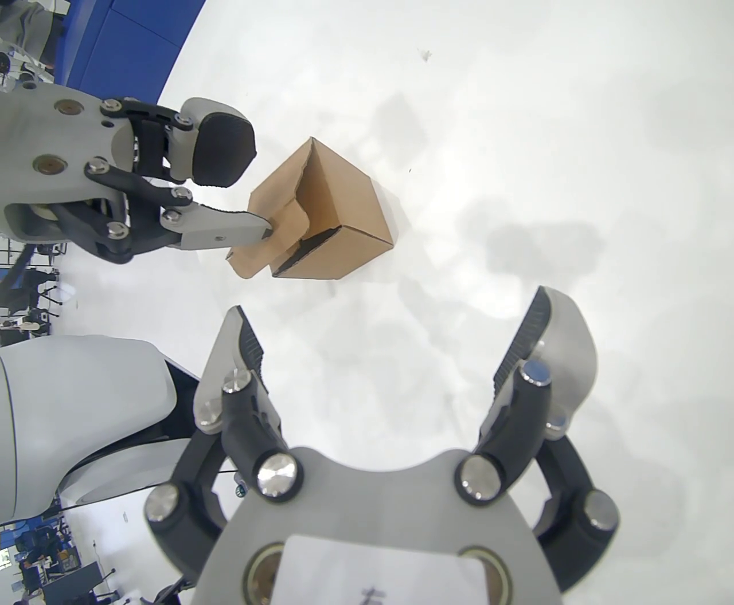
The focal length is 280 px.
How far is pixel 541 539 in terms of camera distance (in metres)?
0.060

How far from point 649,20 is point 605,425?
27.6 cm

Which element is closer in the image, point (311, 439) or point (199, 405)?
point (199, 405)

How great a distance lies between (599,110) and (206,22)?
640 millimetres

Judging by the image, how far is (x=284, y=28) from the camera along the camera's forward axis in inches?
13.64

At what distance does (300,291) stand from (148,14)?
918 mm

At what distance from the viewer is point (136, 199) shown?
0.391 feet

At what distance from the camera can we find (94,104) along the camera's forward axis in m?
0.118

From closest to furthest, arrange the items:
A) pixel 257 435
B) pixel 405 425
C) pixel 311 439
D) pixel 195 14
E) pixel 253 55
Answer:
pixel 257 435
pixel 405 425
pixel 311 439
pixel 253 55
pixel 195 14

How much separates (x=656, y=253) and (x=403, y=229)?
0.176m

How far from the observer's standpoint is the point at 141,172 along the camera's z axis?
15.6cm

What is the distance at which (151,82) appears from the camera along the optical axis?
74.1 cm

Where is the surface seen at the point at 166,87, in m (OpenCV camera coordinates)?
(-0.429, -0.403, 0.513)

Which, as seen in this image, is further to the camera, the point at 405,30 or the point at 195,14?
the point at 195,14

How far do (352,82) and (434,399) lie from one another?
0.329 meters

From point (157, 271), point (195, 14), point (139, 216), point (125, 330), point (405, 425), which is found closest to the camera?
point (139, 216)

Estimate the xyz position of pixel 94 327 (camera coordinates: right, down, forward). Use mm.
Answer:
(-3213, 459, 2852)

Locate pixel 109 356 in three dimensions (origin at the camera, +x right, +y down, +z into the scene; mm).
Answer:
(-404, 104, 382)

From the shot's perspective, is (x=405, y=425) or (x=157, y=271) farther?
(x=157, y=271)

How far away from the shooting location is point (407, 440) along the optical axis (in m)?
0.252

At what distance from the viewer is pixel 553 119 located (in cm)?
19.7

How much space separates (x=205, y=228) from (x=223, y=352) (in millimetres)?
83

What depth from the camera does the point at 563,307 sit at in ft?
0.272
